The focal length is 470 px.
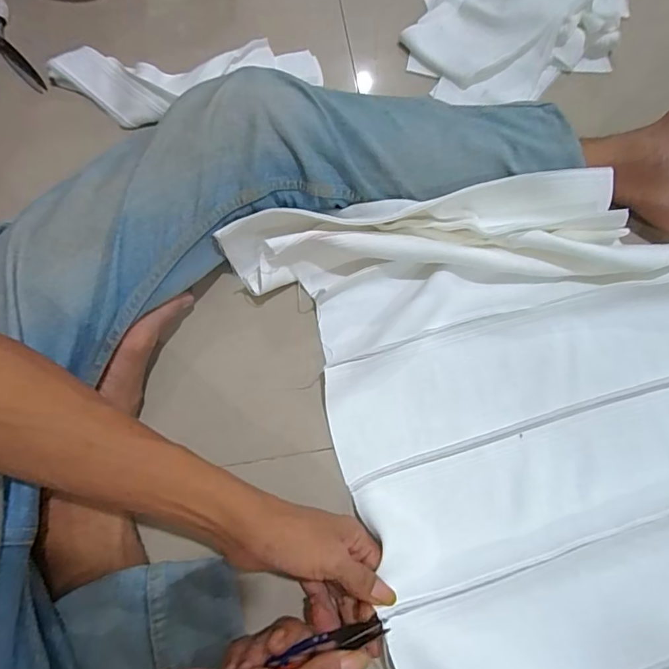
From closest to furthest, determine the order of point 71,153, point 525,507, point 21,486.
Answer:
point 21,486
point 525,507
point 71,153

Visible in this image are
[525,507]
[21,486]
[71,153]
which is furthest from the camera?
[71,153]

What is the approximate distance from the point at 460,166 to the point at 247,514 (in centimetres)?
36.3

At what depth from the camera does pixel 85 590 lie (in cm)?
36.4

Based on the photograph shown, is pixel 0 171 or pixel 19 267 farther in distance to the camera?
pixel 0 171

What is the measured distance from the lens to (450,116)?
1.525 feet

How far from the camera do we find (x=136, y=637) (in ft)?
1.170

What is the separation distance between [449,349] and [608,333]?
6.27 inches

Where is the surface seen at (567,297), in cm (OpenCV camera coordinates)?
(23.2, -3.7, 44.9)

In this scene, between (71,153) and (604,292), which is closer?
(604,292)

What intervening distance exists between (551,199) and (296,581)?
0.429 m

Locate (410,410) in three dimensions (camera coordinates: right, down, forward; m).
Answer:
(0.073, 0.071, 0.443)

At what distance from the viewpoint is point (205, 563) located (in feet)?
1.279

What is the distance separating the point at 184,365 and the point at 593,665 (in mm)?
431

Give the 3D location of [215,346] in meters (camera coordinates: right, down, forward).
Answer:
(-0.116, 0.010, 0.475)

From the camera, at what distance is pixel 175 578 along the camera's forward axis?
37.9 centimetres

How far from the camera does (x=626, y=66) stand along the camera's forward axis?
58.4cm

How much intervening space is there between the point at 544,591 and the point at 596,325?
0.804ft

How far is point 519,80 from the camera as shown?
564 mm

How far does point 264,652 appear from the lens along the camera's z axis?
0.344m

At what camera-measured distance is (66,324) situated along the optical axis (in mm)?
392

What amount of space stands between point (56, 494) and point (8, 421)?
0.399 ft

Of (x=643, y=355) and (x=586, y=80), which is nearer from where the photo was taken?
(x=643, y=355)
